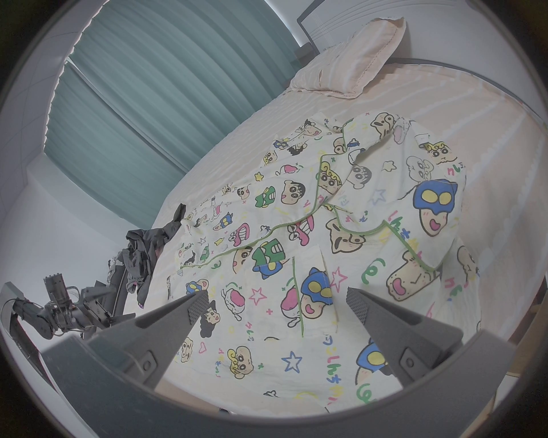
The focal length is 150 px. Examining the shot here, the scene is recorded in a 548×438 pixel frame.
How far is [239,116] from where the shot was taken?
126.5 cm

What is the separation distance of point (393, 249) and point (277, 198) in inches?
7.41

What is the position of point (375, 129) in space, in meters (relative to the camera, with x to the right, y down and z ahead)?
(0.153, -0.134, 0.172)

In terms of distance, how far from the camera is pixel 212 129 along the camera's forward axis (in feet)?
4.295

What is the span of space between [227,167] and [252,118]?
639 millimetres

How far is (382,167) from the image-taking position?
16.6cm

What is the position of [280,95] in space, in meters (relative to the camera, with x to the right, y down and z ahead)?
(0.058, -0.896, 0.879)

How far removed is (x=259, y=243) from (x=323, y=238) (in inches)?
3.73

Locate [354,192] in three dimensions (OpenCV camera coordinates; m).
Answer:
(0.107, -0.034, 0.178)

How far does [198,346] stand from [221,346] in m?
0.062

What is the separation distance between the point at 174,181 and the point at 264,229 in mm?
1951

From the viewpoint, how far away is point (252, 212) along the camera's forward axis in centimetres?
27.2

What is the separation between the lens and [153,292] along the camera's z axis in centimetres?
39.2

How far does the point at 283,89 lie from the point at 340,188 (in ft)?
5.234

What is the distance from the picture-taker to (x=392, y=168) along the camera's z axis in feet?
0.493

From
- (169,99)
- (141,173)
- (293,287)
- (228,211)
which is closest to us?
(293,287)

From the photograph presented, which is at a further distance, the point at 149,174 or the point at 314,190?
the point at 149,174

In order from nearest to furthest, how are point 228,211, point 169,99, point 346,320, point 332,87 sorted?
point 346,320
point 228,211
point 332,87
point 169,99

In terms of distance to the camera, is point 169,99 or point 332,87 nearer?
point 332,87

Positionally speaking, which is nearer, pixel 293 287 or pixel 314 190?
pixel 293 287

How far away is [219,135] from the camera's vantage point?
137.3 centimetres

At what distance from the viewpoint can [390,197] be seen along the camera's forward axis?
137mm

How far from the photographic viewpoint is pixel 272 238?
0.203 meters
